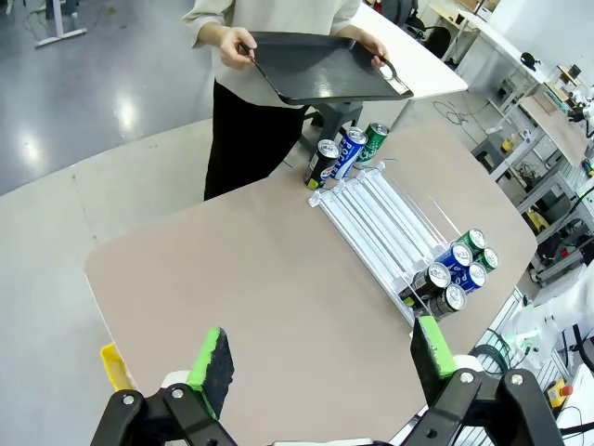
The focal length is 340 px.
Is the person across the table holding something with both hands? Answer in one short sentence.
Yes, they're holding a dark tray with both hands.
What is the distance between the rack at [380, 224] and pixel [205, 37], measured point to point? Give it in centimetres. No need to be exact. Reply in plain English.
About 60 centimeters apart.
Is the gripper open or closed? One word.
Open
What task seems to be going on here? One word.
Sorting
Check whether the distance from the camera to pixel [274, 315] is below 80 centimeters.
yep
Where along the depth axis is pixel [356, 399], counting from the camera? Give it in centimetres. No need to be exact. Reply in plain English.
55 centimeters from the camera.
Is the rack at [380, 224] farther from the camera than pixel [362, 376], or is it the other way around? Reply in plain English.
The rack at [380, 224], by depth.
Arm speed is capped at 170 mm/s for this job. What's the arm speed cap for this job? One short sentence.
The arm speed is capped at 170 mm/s.
